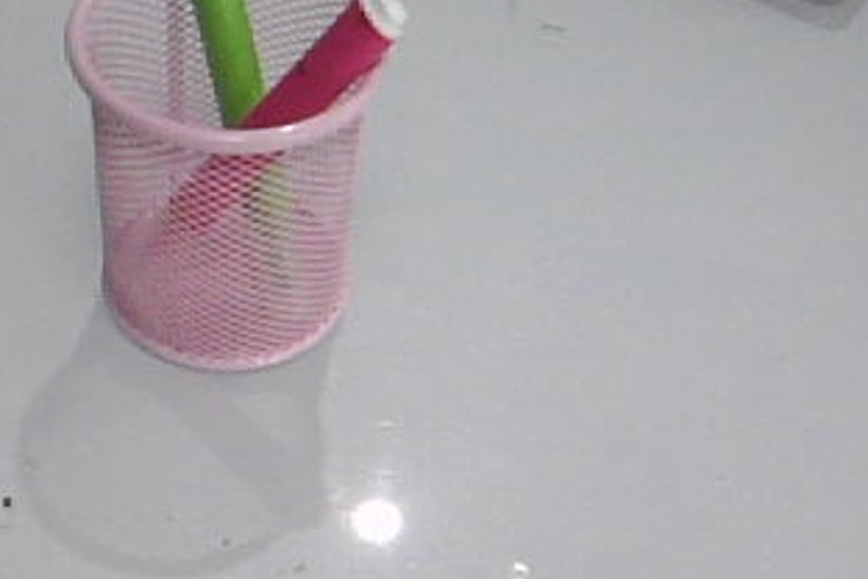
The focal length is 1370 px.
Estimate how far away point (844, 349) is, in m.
0.468
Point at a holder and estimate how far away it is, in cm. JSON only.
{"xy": [226, 207], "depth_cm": 38.2}
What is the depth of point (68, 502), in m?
0.406
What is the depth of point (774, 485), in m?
0.431
